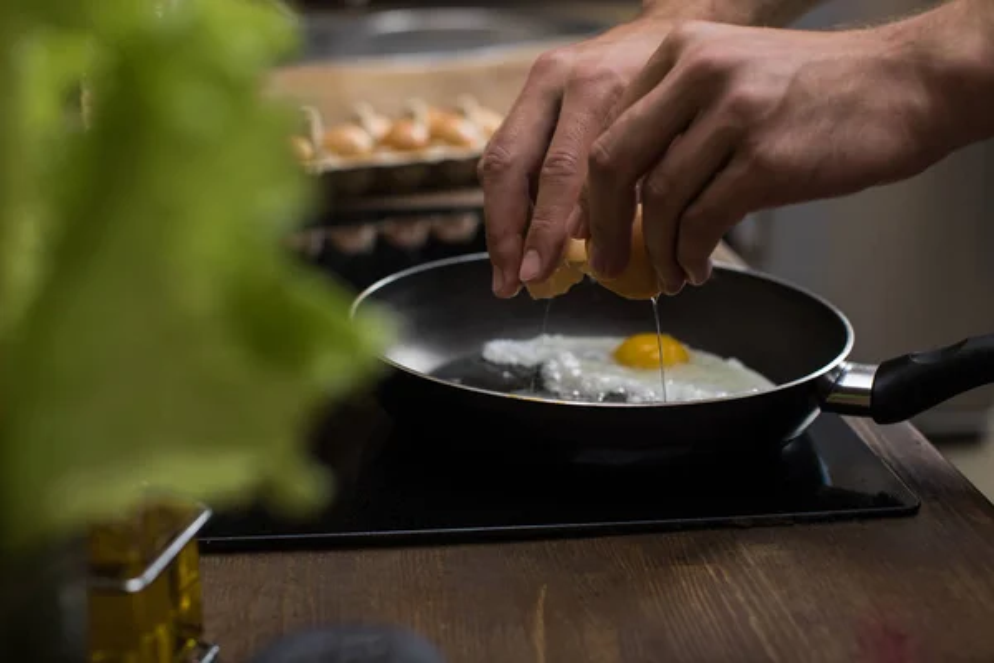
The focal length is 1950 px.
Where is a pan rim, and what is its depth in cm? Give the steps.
Pixel: (618, 406)
Endpoints: (350, 317), (847, 352)
Span in pixels = √((847 - 350)² + (352 - 317)²) = 498 px
True span ≈ 25.5 cm
Distance from the camera = focal length · true span / span in pixels = 1950 · 25.5 / 498 = 99.8 cm
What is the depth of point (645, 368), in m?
1.123
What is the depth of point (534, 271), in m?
1.018
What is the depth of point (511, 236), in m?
1.054
